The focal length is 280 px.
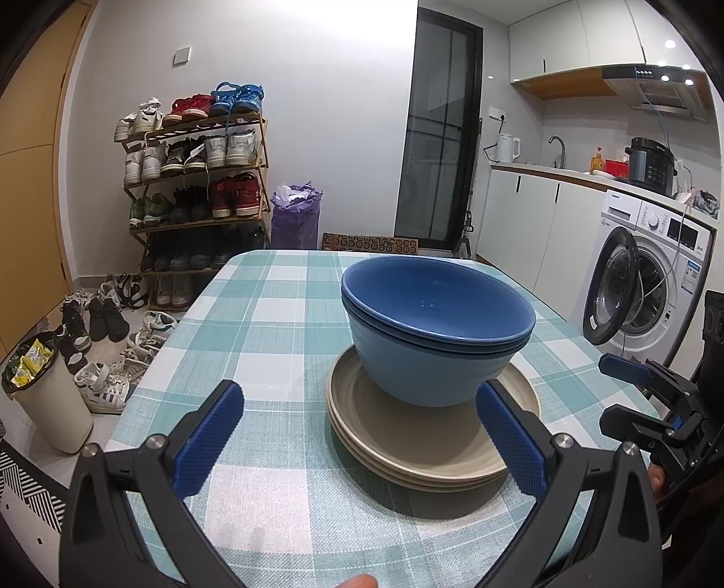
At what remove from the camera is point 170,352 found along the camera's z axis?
281 millimetres

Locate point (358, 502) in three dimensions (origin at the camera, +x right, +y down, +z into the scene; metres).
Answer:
(-0.001, 0.147, 0.165)

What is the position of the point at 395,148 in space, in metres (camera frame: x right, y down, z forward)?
(0.175, -0.747, 1.204)

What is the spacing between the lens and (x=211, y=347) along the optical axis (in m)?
0.305

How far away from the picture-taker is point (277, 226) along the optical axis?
1.007 metres

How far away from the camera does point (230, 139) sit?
2.753 ft

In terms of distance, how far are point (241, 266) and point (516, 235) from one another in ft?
5.906

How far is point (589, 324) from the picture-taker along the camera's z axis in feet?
2.850

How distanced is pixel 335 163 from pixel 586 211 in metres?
1.332

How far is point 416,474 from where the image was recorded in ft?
0.480

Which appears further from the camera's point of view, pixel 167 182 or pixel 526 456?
pixel 167 182

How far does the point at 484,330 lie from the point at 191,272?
3.910ft

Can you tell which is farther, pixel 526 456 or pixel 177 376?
pixel 177 376

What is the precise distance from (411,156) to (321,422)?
202.7cm

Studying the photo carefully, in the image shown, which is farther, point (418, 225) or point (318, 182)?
point (418, 225)

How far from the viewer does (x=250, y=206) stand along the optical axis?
100.5cm

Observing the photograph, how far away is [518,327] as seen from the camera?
0.662 ft

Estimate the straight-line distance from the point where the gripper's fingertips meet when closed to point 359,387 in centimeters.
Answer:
13.5

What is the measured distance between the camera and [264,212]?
1.168 metres

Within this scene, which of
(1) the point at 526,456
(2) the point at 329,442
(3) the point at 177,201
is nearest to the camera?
(1) the point at 526,456

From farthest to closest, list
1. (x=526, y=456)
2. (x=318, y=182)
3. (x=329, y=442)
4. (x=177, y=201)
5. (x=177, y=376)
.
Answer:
(x=318, y=182), (x=177, y=201), (x=177, y=376), (x=329, y=442), (x=526, y=456)

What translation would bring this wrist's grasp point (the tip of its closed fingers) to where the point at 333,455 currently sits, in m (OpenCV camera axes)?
(-0.022, 0.091, 0.072)

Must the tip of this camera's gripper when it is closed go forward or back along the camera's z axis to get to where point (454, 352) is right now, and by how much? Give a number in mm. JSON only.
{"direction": "forward", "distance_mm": 31}

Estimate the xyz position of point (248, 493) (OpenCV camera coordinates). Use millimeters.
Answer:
(-82, 142, 157)

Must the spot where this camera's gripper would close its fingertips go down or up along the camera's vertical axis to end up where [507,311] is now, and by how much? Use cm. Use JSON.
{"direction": "up", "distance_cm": 2.5}

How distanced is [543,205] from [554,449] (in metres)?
1.826

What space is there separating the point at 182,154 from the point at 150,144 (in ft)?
0.609
